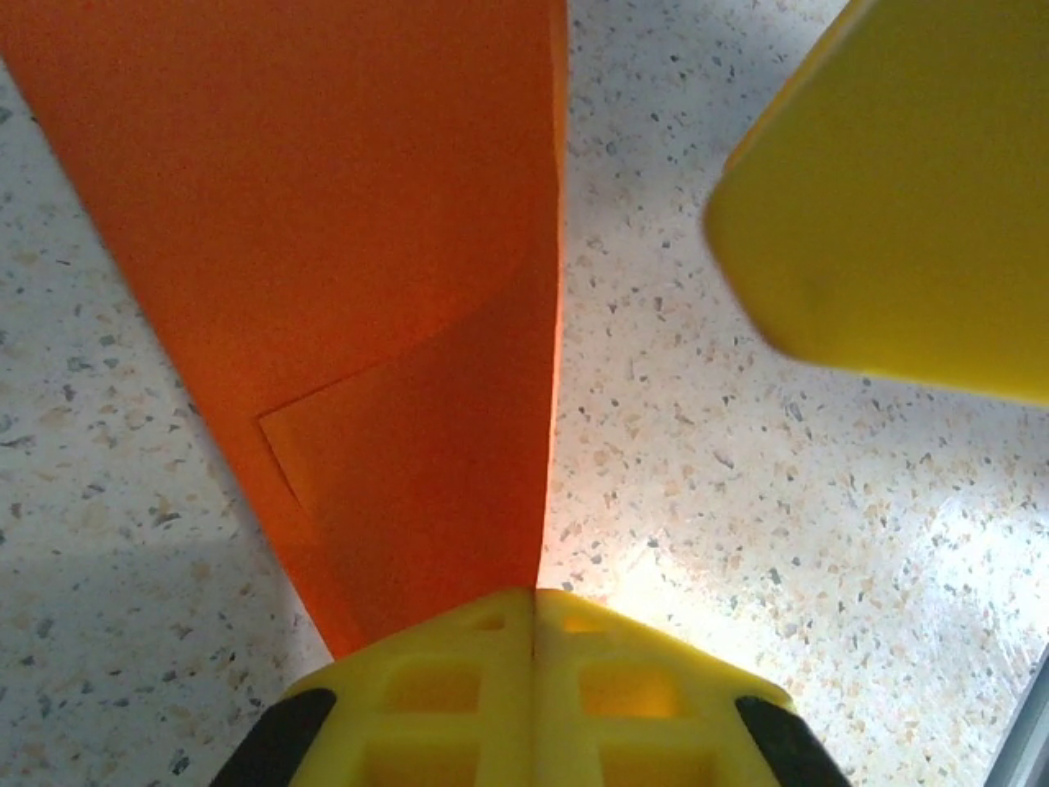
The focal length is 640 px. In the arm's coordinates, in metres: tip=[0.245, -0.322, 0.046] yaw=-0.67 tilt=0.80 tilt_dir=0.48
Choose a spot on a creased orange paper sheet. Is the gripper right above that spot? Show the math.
Creased orange paper sheet: pixel (318, 181)
Going straight down, the gripper lands at: (467, 608)
Error right in the image ≈ -0.035 m
Error up in the image ≈ 0.082 m
Image right, in the arm's axes = (cos(yaw), sin(yaw)) = (cos(-0.67), sin(-0.67)) = (0.784, -0.621)
Image up, in the arm's axes = (-sin(yaw), cos(yaw)) = (0.621, 0.784)
Move = error right × image right + error up × image up = -0.035 × (0.784, -0.621) + 0.082 × (0.621, 0.784) = (0.023, 0.086) m
Target = tip + move = (0.245, -0.322) + (0.023, 0.086) = (0.268, -0.236) m
Length of the move = √(0.023² + 0.086²) = 0.089 m
Lined up (within 0.02 m)? 0.089 ≥ 0.02, so no
